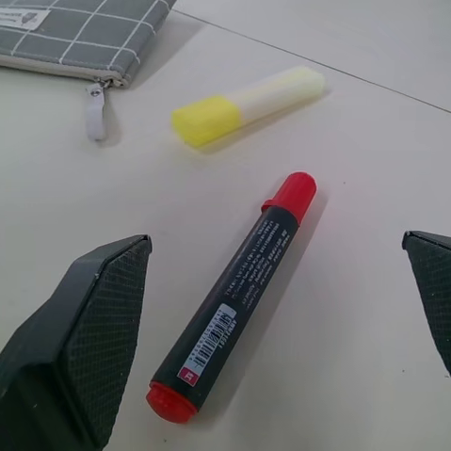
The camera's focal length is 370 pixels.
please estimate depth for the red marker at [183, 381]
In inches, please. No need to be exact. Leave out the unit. 5
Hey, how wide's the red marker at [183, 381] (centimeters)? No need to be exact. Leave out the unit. 2
